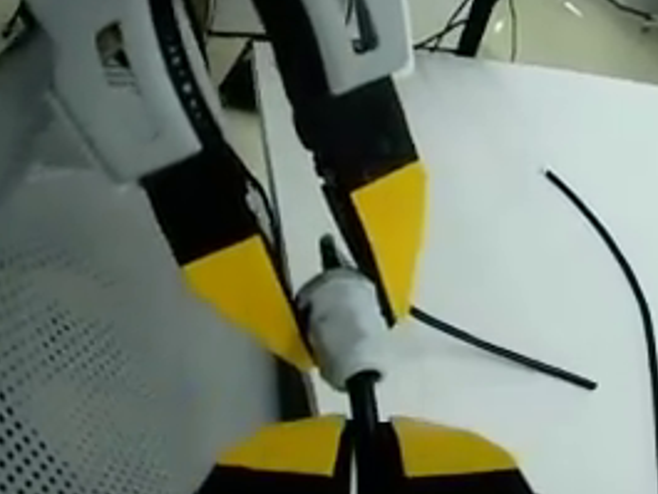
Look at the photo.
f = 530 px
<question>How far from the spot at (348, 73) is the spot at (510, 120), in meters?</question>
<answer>Just about 0.514 m.</answer>
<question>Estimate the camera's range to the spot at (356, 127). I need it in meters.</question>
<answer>I'd estimate 0.122 m.</answer>
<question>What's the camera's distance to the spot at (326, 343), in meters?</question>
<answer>Roughly 0.126 m.</answer>
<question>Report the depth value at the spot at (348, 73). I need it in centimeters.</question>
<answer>11.3 cm from the camera.</answer>
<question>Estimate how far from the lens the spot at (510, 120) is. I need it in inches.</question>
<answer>It's roughly 22.5 in from the lens.</answer>
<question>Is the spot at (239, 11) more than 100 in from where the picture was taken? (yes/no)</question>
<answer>no</answer>
